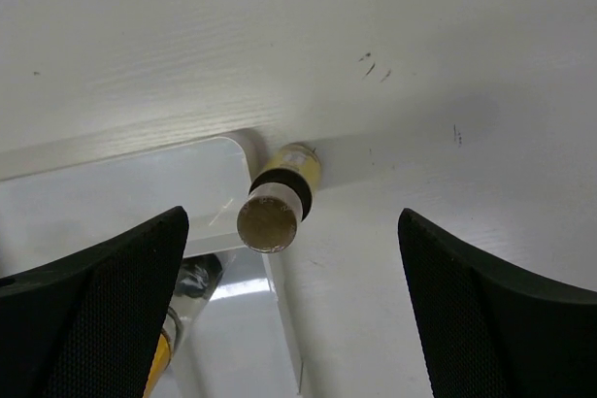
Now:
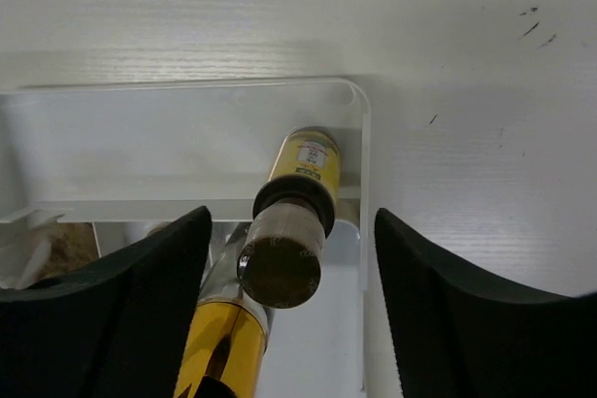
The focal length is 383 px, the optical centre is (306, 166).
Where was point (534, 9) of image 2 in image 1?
[368, 54]
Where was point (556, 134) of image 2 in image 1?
[414, 146]
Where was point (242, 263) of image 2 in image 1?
moved
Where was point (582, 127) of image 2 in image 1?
[433, 137]
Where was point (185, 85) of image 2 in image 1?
[115, 158]
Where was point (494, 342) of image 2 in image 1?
on the gripper
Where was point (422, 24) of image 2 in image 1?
[286, 81]
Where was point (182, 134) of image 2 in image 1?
[119, 197]
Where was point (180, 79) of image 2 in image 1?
[110, 154]
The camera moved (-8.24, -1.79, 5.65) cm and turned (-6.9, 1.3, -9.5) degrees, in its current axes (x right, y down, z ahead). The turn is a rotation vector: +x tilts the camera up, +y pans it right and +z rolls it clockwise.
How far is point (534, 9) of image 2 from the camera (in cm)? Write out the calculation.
In image 1: (368, 54)
Lens distortion: small
Without the rotation = (368, 54) rotated by (6.9, -1.3, 9.5) degrees = (384, 14)
Shift in x = 384 − 534 = -150 px
Pixels from centre = 384 − 306 = 78 px
Depth = (focal length × move right − pixels from centre × move ahead) ÷ shift = (383 × (-8.24) − 78 × 5.65) ÷ (-150) = (-3155.92 − 440.7) ÷ (-150) = -3596.62 ÷ (-150) = 24.0 cm
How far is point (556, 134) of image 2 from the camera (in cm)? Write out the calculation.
In image 1: (414, 146)
Lens distortion: small
Without the rotation = (414, 146) rotated by (6.9, -1.3, 9.5) degrees = (411, 117)
Shift in x = 411 − 556 = -145 px
Pixels from centre = 411 − 306 = 105 px
Depth = (focal length × move right − pixels from centre × move ahead) ÷ shift = (383 × (-8.24) − 105 × 5.65) ÷ (-145) = (-3155.92 − 593.25) ÷ (-145) = -3749.17 ÷ (-145) = 25.9 cm
